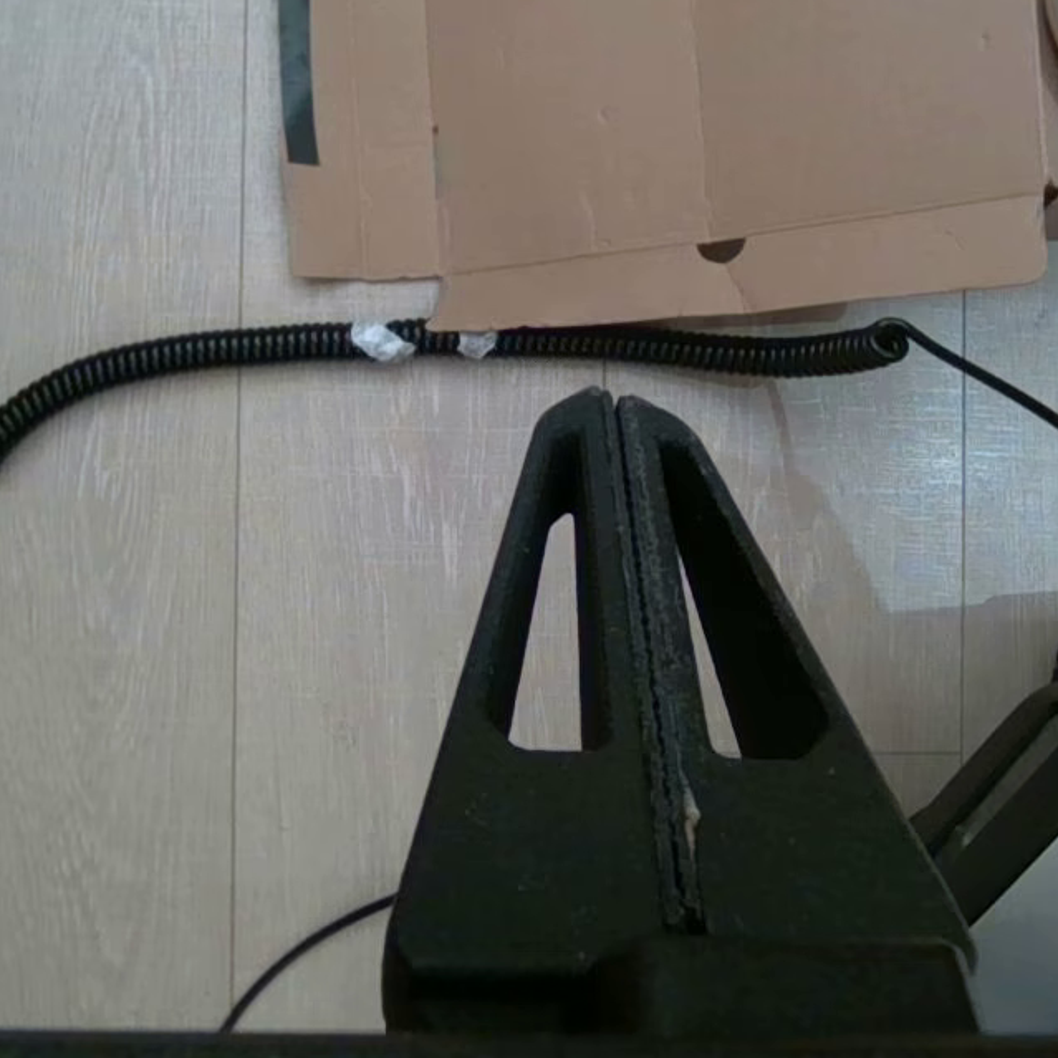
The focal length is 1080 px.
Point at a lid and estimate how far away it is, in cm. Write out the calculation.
Location: (717, 67)
Edge pixels: (280, 98), (1043, 98)
Size in pixels = 1043 - 280 = 763 px
Real size ~ 39.6 cm
Distance = focal length * real size / size in pixels = 1080 * 39.6 / 763 = 56.1 cm
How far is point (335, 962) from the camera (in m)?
0.609
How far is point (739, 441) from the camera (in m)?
0.610
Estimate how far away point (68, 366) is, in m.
0.594
